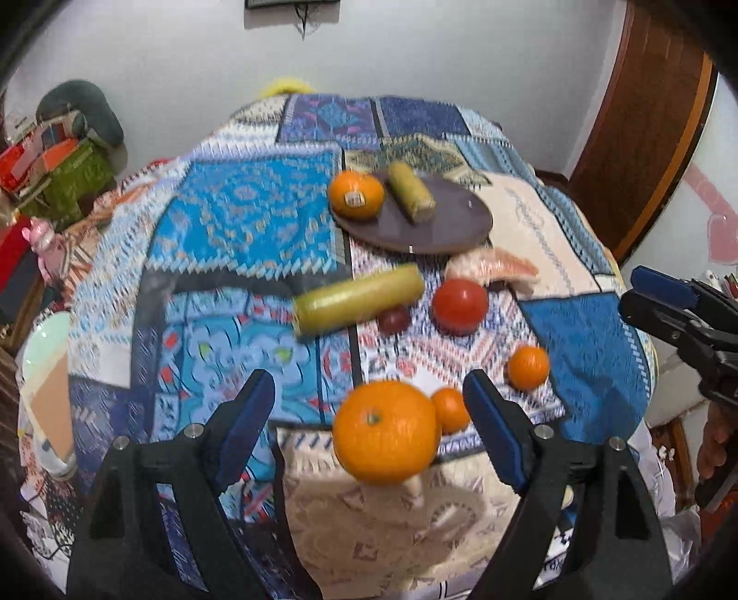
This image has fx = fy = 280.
| the red tomato at (460, 306) depth estimate | 217 millimetres |
| range the dark round plate at (443, 226) to the red tomato at (460, 306) | 133 millimetres |
| the small dark red fruit at (395, 320) ↔ the pink grapefruit wedge at (494, 270) distance | 115 millimetres |
| sensor-to-surface at (286, 244) distance | 286 millimetres |
| the long yellow-green fruit at (358, 299) vs the short yellow-green fruit at (411, 190) closest | the long yellow-green fruit |
